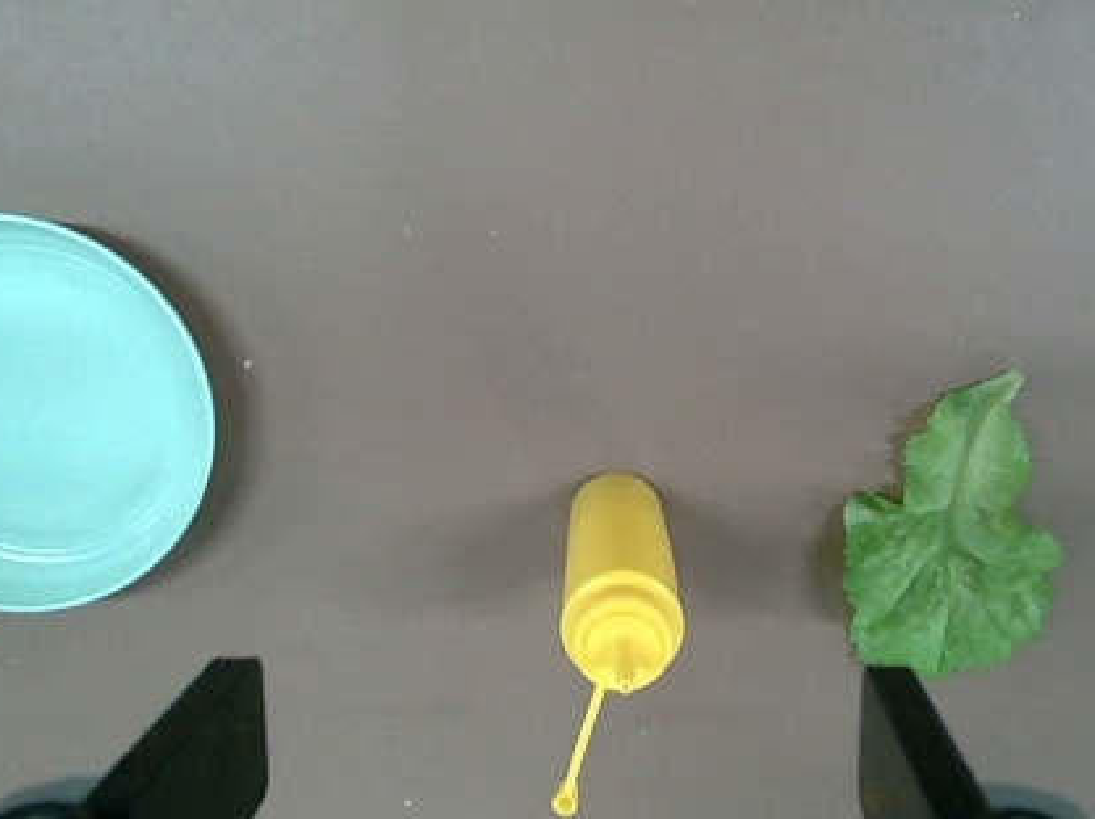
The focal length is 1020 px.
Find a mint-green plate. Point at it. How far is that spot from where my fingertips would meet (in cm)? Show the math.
Where the fingertips would meet: pixel (572, 689), depth ≈ 16.4 cm
Mint-green plate: pixel (6, 400), depth ≈ 50.5 cm
Forward = object depth - fingertip depth = 50.5 - 16.4 = 34.1 cm
Right of the fingertips ≈ -30.6 cm
Down from the fingertips ≈ -1.9 cm
Straight-line distance = √(forward² + right² + down²) = √(34.1² + (-30.6)² + (-1.9)²) = 45.9 cm
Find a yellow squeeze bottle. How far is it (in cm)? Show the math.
Pixel: (623, 618)
Edge pixels: (563, 642), (679, 649)
Apparent span = √((679 - 563)² + (649 - 642)²) = 116 px
True span ≈ 4.4 cm
Depth = focal length · true span / apparent span = 1020 · 4.4 / 116 = 38.7 cm
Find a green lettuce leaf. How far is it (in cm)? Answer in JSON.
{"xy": [944, 570], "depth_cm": 53.1}
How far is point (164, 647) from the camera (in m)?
0.534
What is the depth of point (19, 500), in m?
0.514
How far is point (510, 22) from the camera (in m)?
0.489
